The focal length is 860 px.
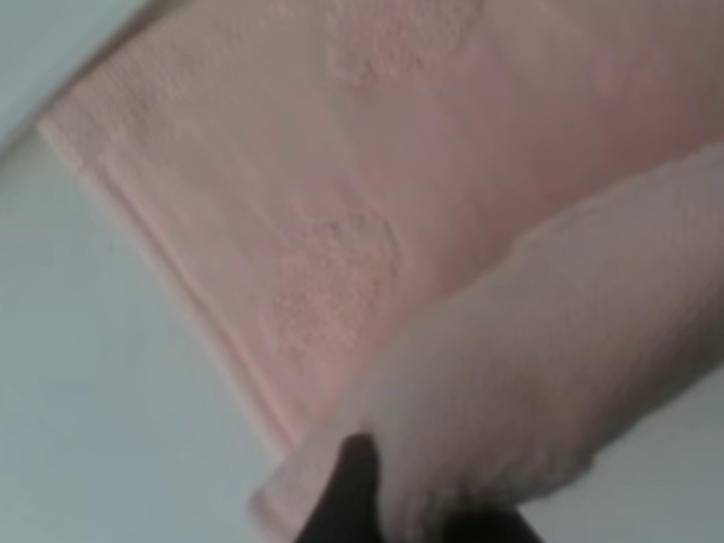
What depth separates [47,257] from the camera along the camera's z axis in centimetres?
18.9

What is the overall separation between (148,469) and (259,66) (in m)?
0.090

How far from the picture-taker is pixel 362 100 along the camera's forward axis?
0.184 metres

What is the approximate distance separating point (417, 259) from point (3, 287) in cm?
8.9

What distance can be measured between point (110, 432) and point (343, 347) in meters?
0.054

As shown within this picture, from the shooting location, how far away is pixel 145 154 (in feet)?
0.609

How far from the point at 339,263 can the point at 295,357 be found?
2.2cm

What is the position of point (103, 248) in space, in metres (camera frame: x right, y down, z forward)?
(-0.056, -0.005, 0.189)

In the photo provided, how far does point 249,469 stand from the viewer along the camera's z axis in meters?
0.189

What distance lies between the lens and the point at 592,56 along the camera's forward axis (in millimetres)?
177

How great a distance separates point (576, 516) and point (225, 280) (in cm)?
9.2

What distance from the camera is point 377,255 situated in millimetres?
183

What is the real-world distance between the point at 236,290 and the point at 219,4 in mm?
62

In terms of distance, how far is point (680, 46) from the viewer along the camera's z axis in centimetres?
17.4

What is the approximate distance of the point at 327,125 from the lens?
0.185 meters

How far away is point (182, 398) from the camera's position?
0.621 feet

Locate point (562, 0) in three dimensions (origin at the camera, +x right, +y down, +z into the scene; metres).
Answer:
(0.041, -0.056, 0.178)

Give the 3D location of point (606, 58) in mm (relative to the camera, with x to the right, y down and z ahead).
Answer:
(50, -43, 177)
